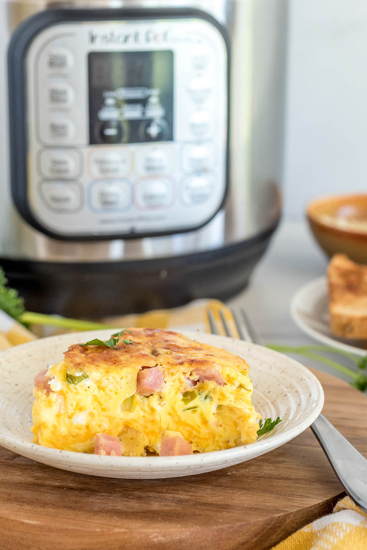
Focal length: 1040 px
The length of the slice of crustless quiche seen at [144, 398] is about 11.3 centimeters.
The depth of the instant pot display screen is 74.7 centimeters.
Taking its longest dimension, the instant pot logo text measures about 5.7 centimeters.
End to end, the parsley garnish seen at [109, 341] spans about 2.9 centimeters.
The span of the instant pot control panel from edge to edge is 17.5 centimeters.
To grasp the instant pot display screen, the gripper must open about 6.5 centimeters.
